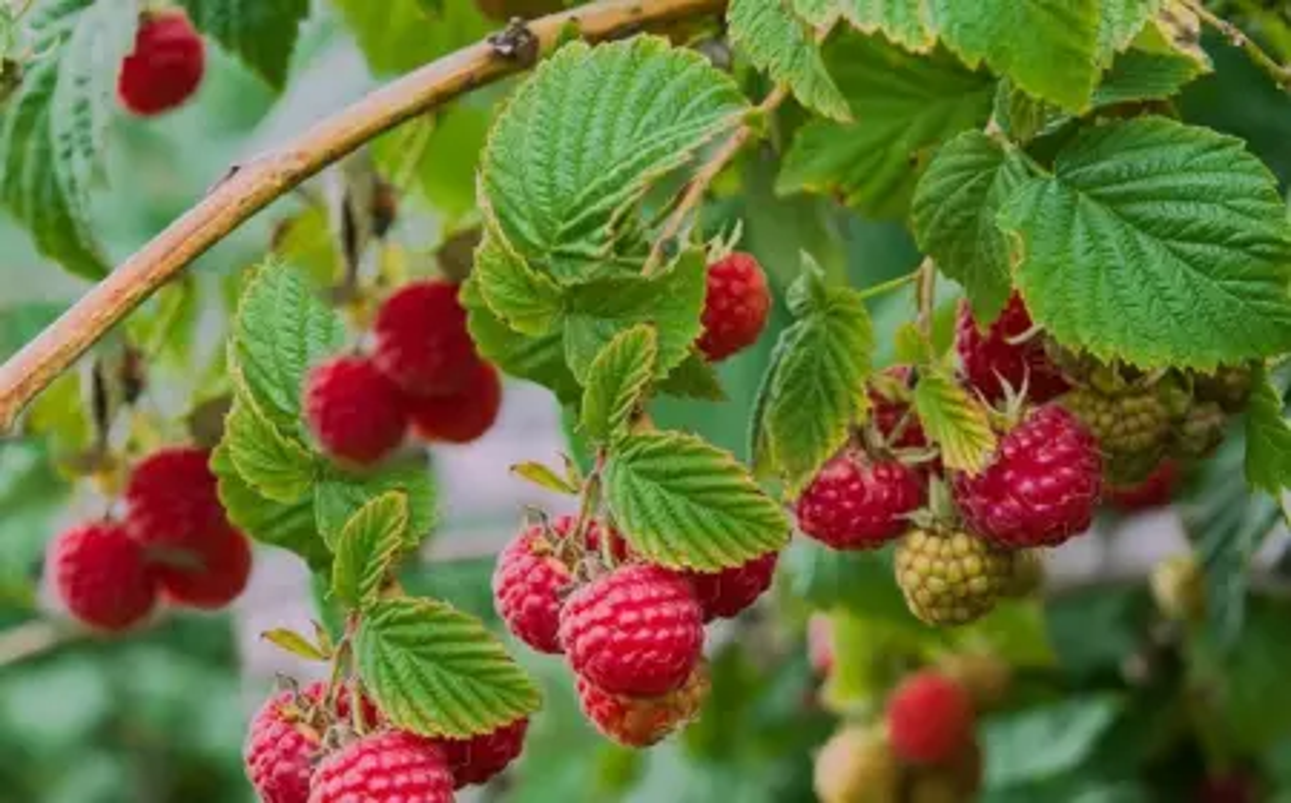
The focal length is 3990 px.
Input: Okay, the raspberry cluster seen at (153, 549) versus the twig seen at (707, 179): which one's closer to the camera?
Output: The twig.
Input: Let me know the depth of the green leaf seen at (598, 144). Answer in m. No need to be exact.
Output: Around 0.57 m.
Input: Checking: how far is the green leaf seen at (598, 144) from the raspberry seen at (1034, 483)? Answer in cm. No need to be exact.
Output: Around 8 cm.
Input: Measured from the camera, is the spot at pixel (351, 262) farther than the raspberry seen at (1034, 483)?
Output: Yep.
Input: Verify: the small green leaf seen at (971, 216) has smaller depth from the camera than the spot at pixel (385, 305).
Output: Yep.
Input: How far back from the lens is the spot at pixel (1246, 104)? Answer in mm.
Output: Around 744 mm.
